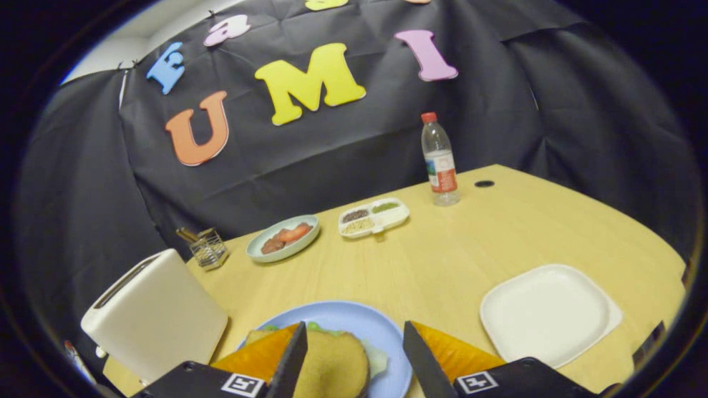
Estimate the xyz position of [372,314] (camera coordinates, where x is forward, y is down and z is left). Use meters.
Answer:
(0.213, 0.138, -0.019)

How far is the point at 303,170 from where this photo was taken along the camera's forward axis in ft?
2.699

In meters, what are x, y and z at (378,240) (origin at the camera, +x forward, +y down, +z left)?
(0.462, 0.096, -0.050)

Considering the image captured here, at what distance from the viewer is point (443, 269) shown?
0.979 ft

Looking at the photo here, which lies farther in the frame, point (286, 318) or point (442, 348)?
point (286, 318)

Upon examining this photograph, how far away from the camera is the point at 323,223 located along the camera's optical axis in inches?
25.78

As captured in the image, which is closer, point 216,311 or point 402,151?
point 216,311

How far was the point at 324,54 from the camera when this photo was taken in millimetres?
707

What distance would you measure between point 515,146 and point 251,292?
1060 mm

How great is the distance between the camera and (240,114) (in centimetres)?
76.4

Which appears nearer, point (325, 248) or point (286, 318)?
point (286, 318)

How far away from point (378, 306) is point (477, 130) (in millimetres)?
833

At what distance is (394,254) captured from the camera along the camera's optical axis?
1.271 feet

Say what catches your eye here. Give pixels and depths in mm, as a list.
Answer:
- sandwich (331, 377): 129 mm

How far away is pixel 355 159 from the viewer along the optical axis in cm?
81.7

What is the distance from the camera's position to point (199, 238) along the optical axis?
1.788ft

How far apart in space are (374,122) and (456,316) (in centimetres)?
74.2

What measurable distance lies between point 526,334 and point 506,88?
1004 mm
